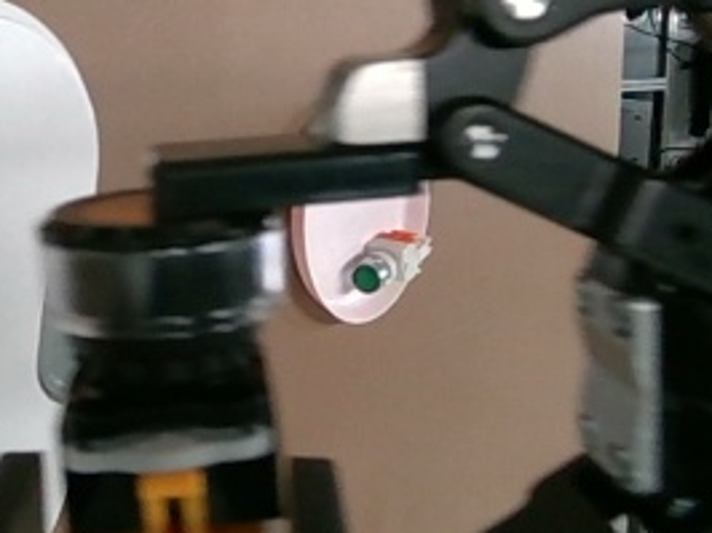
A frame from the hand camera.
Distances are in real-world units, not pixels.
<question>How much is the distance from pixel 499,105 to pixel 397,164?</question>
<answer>I'd say 1.6 cm.</answer>
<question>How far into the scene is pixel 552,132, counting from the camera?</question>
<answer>It's 14.5 cm away.</answer>
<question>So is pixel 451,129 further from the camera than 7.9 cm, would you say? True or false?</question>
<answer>true</answer>
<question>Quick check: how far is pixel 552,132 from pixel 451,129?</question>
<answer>Roughly 1.4 cm.</answer>
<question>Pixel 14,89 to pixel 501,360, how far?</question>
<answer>They're about 82.9 cm apart.</answer>
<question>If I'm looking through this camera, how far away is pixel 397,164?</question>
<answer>It's about 14.5 cm away.</answer>
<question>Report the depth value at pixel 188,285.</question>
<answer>Estimated at 12.8 cm.</answer>
